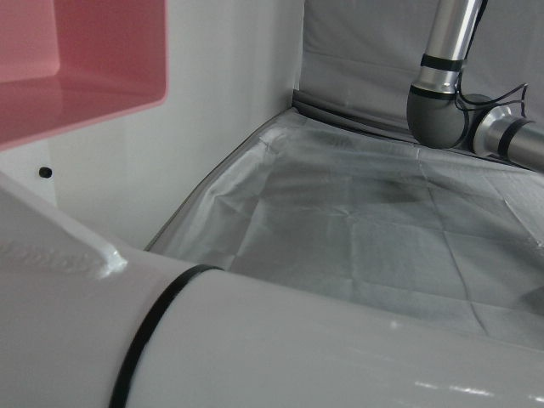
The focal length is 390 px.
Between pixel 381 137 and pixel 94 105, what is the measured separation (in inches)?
43.67

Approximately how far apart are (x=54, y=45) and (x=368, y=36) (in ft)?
3.50

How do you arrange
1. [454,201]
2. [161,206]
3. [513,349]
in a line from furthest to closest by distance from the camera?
[454,201] > [161,206] > [513,349]

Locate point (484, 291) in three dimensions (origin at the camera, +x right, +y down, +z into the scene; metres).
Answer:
(0.333, 0.138, 0.619)

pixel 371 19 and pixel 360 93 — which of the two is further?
pixel 360 93

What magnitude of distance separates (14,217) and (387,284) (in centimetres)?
52.1

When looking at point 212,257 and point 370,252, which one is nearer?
point 212,257

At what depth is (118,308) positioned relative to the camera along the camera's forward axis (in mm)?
182

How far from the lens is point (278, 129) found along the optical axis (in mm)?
1043

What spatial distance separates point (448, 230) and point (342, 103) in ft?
2.23

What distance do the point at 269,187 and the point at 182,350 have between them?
651 millimetres

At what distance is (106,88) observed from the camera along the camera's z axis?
0.31 m

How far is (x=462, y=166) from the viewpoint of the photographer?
3.607 ft

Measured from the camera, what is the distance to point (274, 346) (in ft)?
0.57

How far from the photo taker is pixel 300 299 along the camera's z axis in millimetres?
203

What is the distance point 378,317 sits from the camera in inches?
7.76

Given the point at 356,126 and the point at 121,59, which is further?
the point at 356,126

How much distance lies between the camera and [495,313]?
578mm

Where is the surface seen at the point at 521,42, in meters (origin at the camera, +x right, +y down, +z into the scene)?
(0.704, -0.460, 1.108)

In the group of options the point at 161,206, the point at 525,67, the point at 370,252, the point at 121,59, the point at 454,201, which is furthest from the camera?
the point at 525,67

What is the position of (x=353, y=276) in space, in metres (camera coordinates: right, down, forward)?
(0.124, 0.113, 0.609)

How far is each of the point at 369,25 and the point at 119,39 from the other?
41.28 inches

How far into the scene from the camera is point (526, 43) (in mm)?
1105
